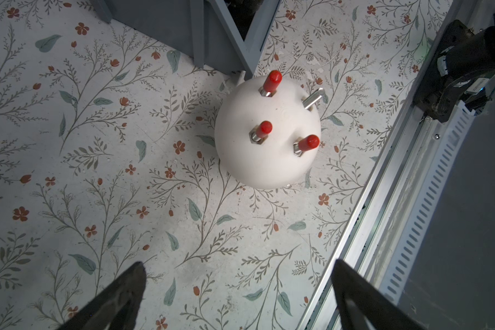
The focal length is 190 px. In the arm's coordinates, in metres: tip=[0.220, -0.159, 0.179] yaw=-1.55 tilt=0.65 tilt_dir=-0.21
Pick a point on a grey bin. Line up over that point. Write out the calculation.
Grey bin: at (194, 25)
Where the gripper would land: (215, 223)
Offset right in the image ≈ -0.031 m
Offset up in the image ≈ 0.209 m
Image right, in the arm's axes = (cos(yaw), sin(yaw)) = (cos(-1.55), sin(-1.55)) = (0.021, -1.000)
Image up, in the arm's axes = (-sin(yaw), cos(yaw)) = (1.000, 0.021)
Move = offset right × image right + offset up × image up = -0.031 × (0.021, -1.000) + 0.209 × (1.000, 0.021) = (0.208, 0.035) m
Goal = tip + move = (0.220, -0.159) + (0.208, 0.035) = (0.428, -0.124) m
Length of the move = √(0.208² + 0.035²) = 0.211 m
Lined up before moving (within 0.02 m)? 0.211 ≥ 0.02, so no
